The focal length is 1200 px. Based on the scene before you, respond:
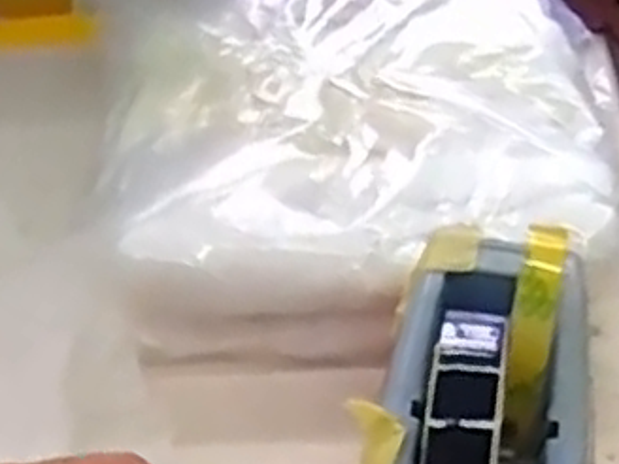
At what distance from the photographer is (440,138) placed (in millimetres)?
523

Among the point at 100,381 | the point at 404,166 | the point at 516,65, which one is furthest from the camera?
the point at 516,65

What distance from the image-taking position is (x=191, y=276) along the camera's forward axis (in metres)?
0.473

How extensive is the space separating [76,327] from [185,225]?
5.9cm

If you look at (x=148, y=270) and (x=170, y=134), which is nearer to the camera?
(x=148, y=270)

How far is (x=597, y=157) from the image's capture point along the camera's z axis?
515mm

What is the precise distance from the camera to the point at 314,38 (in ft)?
1.869

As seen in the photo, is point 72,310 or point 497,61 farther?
point 497,61

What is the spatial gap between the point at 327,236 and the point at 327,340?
0.156 ft

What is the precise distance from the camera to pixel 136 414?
459 millimetres

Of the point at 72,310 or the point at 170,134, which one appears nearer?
the point at 72,310

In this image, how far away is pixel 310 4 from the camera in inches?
23.13

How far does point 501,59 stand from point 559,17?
0.054 m

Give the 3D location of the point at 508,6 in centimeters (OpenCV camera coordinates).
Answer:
(10.0, -11.3, 60.3)

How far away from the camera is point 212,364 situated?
1.636 feet

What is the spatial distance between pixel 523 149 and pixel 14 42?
0.291 metres

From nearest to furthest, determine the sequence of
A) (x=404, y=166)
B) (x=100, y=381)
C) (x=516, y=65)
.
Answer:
(x=100, y=381)
(x=404, y=166)
(x=516, y=65)

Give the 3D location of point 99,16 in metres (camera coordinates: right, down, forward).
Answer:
(-0.105, -0.107, 0.601)

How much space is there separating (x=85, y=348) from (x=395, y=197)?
14.0 cm

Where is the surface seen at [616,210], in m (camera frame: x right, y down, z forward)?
(0.122, -0.009, 0.478)

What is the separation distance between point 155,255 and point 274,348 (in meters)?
0.066

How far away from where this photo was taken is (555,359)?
39.9cm

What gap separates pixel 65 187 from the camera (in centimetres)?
55.3
